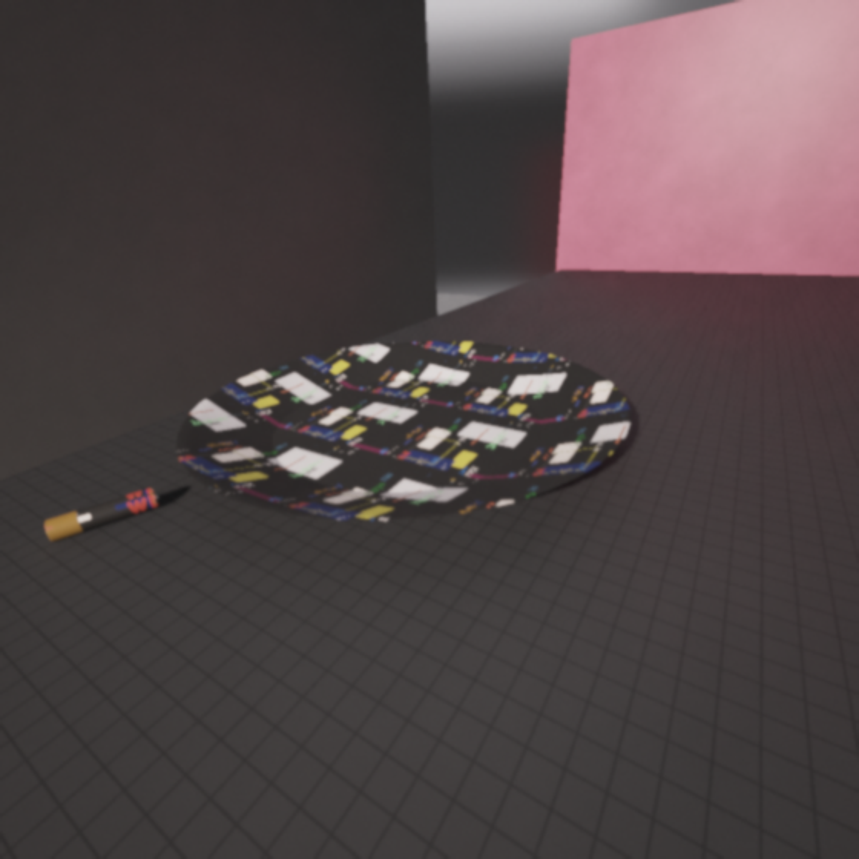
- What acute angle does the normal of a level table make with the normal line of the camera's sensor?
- approximately 65 degrees
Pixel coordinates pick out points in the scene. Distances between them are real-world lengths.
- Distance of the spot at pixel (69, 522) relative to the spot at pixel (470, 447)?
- approximately 20.0 cm
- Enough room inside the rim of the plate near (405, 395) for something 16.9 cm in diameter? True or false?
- true
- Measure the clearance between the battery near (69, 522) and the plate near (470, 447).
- approximately 2.0 cm
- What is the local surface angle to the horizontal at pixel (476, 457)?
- approximately 0 degrees
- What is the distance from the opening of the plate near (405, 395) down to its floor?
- approximately 1.8 cm
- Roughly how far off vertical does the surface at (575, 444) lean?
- approximately 69 degrees
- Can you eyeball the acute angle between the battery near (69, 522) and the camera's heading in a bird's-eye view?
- approximately 56 degrees
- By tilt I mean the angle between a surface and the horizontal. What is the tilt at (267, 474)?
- approximately 21 degrees
